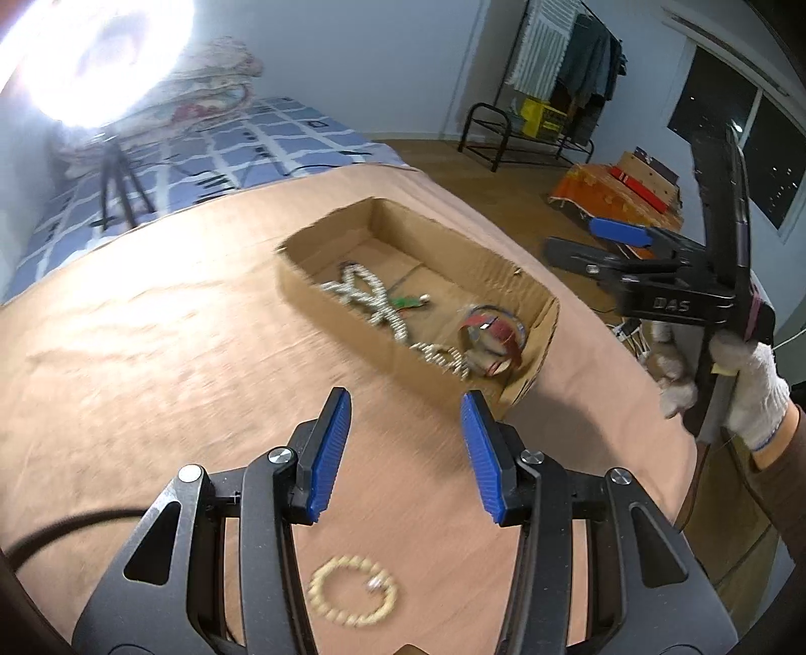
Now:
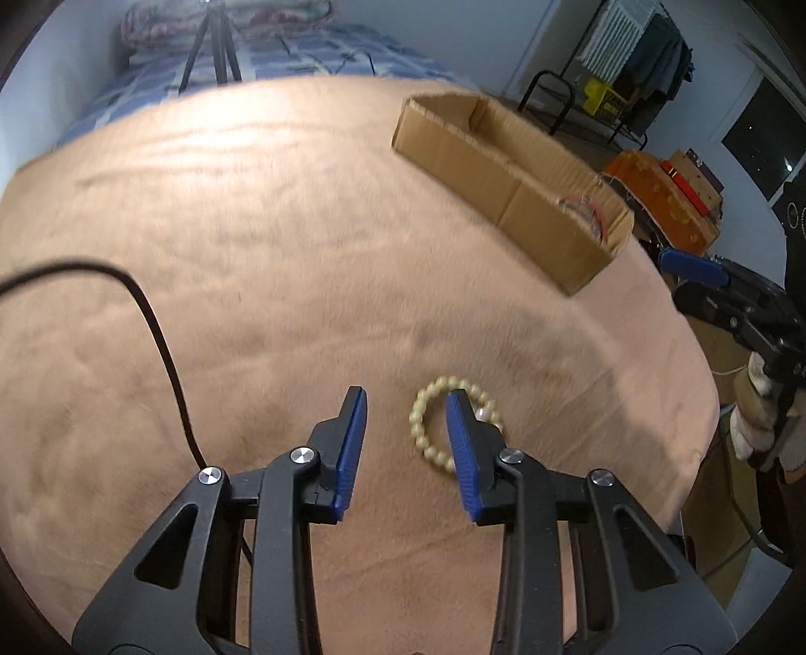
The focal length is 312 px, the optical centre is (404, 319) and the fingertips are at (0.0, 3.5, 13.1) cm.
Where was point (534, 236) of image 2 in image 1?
[430, 386]
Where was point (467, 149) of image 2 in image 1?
[337, 309]
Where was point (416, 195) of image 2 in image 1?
[303, 360]
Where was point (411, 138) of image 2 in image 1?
[291, 291]
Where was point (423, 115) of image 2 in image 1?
[290, 271]
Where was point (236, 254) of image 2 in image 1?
[158, 457]
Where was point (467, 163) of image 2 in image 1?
[343, 320]
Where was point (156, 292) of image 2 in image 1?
[113, 494]
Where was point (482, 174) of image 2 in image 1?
[359, 332]
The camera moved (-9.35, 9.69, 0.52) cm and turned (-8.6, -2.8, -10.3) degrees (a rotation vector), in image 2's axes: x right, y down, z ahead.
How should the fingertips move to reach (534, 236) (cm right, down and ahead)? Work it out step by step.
Match in image 1: (430, 386)
Lens distortion: too large to triangulate
Depth ≈ 25.8 cm
Right of the camera ≈ 11.8 cm
Down from the camera ≈ -7.5 cm
Offset = (right, down, depth) − fingertips = (11.8, -7.5, 25.8) − (0.0, 3.5, 13.1) = (11.8, -11.0, 12.7) cm
If I closed now, would that point be between the fingertips? no
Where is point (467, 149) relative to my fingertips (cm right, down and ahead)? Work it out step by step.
Match in image 1: (337, 309)
Lens distortion: too large to triangulate
Depth ≈ 24.8 cm
Right of the camera ≈ 5.7 cm
Down from the camera ≈ -15.3 cm
Offset = (right, down, depth) − fingertips = (5.7, -15.3, 24.8) − (0.0, 3.5, 13.1) = (5.7, -18.8, 11.7) cm
If I closed now, would that point be between the fingertips? no
